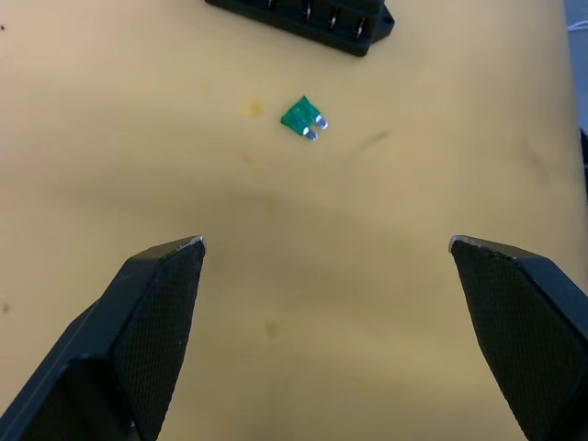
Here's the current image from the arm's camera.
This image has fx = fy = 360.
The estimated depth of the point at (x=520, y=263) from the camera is 2.9 inches.
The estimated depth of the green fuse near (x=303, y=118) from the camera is 7.1 inches.
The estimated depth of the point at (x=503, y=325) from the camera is 3.0 inches.
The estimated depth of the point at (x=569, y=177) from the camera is 7.7 inches.
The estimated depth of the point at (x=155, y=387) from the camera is 2.7 inches.
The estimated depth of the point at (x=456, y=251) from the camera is 4.0 inches.
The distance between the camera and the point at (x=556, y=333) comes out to 2.5 inches.
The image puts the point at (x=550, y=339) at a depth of 2.5 inches.
